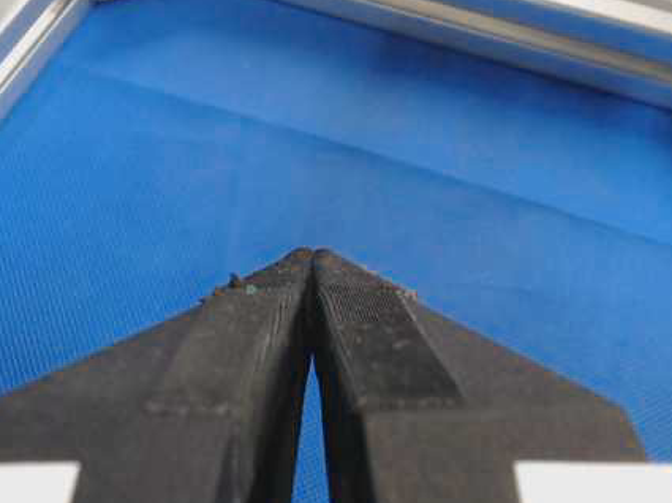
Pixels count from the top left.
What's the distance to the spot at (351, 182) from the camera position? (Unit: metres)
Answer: 0.299 metres from the camera.
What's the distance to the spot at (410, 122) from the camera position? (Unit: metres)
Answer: 0.317 metres from the camera.
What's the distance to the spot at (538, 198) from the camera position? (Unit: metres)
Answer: 0.301 metres from the camera.
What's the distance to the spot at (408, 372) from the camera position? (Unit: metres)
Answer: 0.091 metres from the camera.
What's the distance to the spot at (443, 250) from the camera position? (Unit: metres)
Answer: 0.286 metres from the camera.
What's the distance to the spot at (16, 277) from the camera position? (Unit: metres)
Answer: 0.269 metres from the camera.
